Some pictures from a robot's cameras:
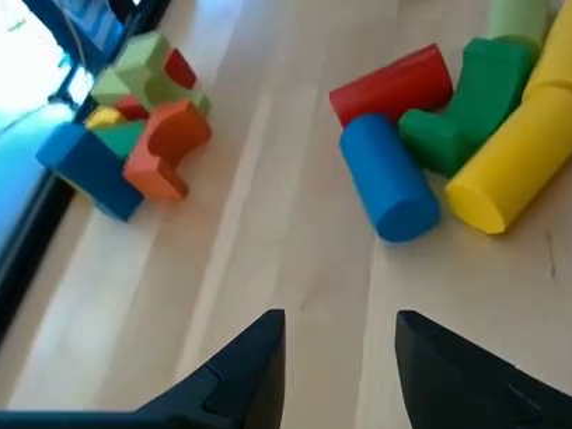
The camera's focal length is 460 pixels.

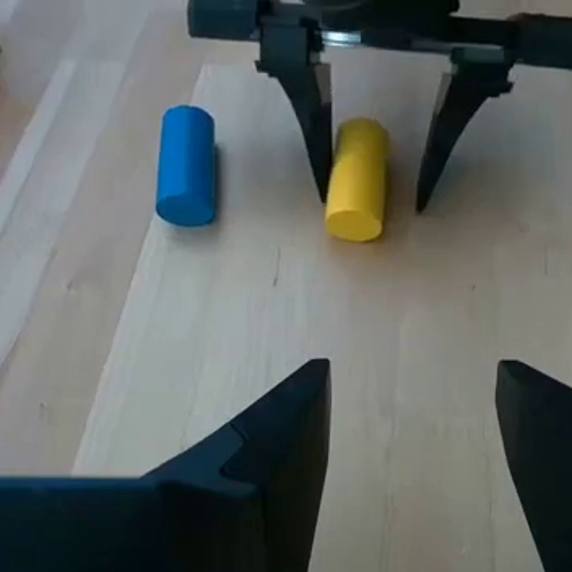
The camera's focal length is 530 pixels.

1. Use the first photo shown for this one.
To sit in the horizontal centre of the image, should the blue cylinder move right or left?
Left.
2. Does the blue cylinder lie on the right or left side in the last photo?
Left.
